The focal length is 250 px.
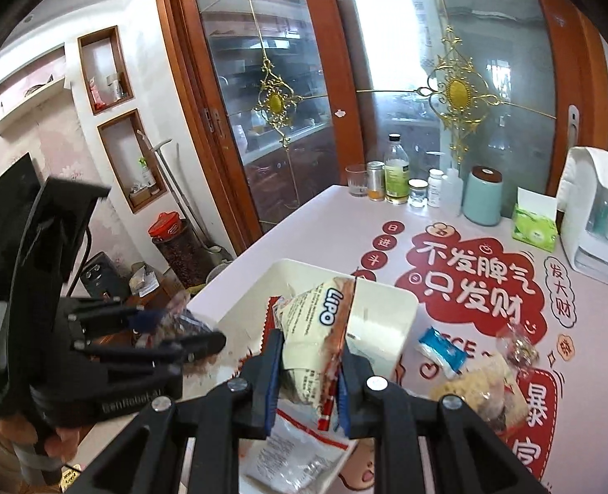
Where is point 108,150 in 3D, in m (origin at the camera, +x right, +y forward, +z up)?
(-1.170, 1.102, 0.618)

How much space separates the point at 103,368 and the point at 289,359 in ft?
0.299

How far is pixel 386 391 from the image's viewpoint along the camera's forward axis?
0.218 ft

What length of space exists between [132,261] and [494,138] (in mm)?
1905

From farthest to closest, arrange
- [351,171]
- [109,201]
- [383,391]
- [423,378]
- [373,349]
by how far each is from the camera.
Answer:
[109,201] → [351,171] → [373,349] → [423,378] → [383,391]

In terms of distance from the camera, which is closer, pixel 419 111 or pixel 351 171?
pixel 419 111

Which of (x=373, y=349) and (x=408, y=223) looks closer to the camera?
(x=373, y=349)

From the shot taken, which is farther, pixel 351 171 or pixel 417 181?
pixel 351 171

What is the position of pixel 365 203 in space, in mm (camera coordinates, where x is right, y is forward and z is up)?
(178, 721, 129)

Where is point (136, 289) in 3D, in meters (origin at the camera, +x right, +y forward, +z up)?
(-0.954, 1.189, -0.220)

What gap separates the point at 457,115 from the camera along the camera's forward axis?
0.519 metres

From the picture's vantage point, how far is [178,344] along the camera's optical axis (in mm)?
135

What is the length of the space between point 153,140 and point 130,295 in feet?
3.127

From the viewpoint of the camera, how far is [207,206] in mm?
1444

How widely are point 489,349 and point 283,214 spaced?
3.426 feet

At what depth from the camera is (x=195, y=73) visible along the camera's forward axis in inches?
36.24

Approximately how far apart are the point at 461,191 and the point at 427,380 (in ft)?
1.593

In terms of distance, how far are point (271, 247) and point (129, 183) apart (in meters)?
1.294

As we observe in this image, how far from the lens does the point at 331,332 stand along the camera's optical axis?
96mm

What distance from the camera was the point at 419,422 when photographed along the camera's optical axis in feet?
0.184

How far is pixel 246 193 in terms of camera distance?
1245mm

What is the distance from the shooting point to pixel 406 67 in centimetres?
52.2

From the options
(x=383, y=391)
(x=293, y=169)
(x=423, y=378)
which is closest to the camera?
(x=383, y=391)
